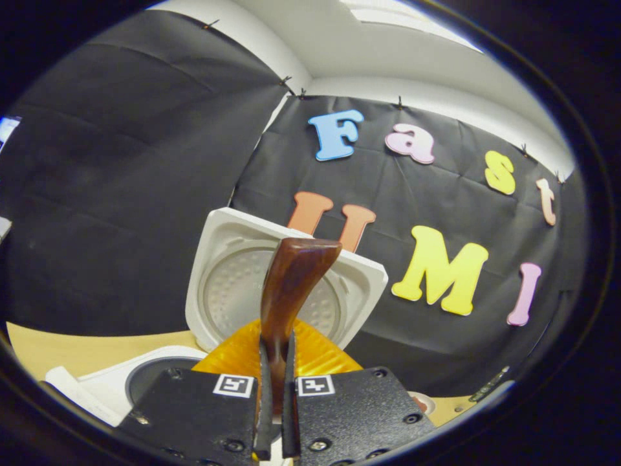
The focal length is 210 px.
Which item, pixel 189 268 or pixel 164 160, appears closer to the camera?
pixel 164 160

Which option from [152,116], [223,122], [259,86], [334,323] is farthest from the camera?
[259,86]

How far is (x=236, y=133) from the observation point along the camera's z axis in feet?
2.397

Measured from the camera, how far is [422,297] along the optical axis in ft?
1.977

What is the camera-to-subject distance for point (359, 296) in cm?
19.6

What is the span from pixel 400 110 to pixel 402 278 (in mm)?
899

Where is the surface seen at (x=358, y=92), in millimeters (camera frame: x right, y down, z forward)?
(320, -890, 883)

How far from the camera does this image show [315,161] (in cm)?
81.7

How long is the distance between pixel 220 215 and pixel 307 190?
0.619 m

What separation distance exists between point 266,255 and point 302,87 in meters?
1.271

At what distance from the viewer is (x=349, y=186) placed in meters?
0.765

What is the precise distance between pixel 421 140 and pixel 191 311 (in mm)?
1029

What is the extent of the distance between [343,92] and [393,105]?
0.295 meters

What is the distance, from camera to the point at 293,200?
30.73 inches

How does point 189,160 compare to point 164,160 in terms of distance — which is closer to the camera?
point 164,160

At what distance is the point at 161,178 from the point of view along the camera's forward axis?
53.5 cm

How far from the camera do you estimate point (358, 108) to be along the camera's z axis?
839mm

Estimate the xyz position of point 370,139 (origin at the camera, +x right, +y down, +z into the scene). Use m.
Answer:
(0.279, -0.458, 0.794)

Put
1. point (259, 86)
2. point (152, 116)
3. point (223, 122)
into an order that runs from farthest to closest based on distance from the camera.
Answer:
point (259, 86) → point (223, 122) → point (152, 116)

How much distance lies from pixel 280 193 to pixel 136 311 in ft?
2.580

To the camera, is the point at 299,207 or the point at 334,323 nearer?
the point at 334,323

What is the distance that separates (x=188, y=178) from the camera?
2.028 ft

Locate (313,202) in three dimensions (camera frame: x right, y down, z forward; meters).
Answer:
(0.013, -0.127, 0.765)
